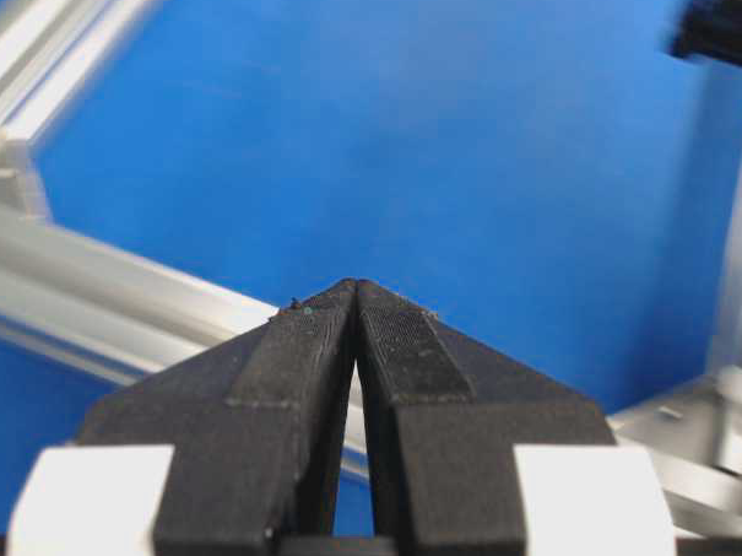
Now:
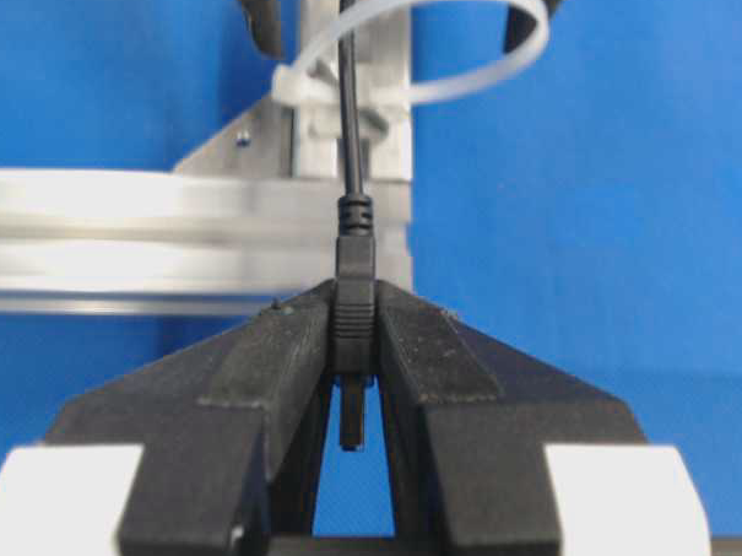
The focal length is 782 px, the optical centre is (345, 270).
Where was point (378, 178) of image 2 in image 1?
out of view
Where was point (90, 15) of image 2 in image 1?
[523, 259]
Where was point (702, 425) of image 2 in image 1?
out of view
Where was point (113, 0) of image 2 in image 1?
[545, 252]
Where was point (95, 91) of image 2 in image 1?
[516, 326]
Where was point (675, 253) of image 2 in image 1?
out of view
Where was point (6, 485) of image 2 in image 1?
on the gripper
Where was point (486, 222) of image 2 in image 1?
out of view
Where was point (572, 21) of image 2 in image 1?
out of view
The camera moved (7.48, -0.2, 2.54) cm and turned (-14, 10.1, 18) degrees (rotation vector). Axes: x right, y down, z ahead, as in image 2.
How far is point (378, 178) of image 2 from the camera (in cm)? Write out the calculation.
Match in image 1: out of view, so can't triangulate
Estimated depth ≈ 18.9 cm
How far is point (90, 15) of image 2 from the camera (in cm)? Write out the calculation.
Match in image 1: (523, 259)
Lens distortion: small
Corrected for the turn = (523, 259) rotated by (14, -10.1, -18) degrees = (345, 34)
Parallax in x = 345 − 90 = 255 px
Pixels from centre = 345 − 345 = 0 px
Depth = (focal length × move right − pixels from centre × move ahead) / parallax = (782 × 7.48 − 0 × 2.54) / 255 = (5849.36 − 0) / 255 = 5849.36 / 255 = 22.9 cm
